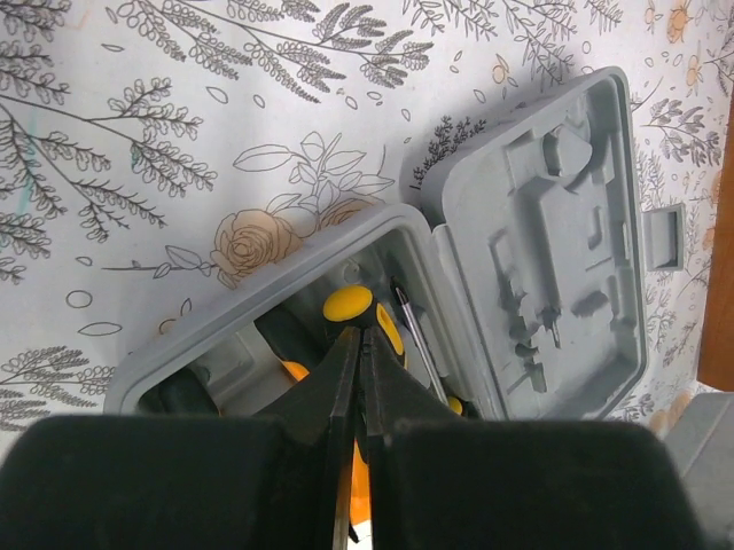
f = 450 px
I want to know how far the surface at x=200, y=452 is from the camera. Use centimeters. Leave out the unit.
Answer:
3.2
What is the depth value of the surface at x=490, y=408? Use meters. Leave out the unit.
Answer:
0.224
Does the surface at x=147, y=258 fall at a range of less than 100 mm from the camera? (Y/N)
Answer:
N
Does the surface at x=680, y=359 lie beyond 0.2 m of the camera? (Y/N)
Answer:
Y
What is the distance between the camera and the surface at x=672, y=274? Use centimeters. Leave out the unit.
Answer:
33.0
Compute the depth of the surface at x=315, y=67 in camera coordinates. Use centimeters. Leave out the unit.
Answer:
15.2
